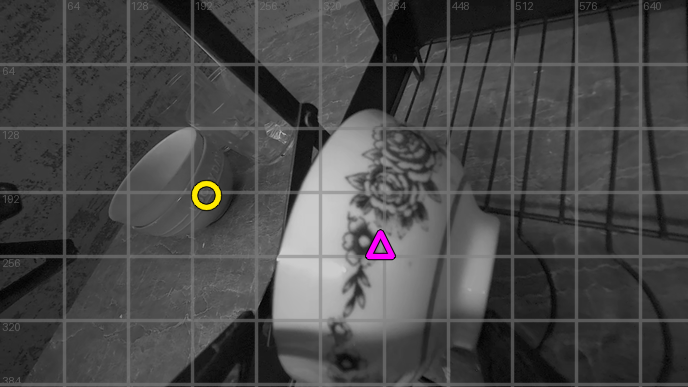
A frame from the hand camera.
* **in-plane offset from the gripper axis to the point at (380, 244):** right by 0.006 m and up by 0.041 m
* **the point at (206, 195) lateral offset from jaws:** left by 0.157 m
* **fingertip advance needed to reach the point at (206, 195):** 0.170 m
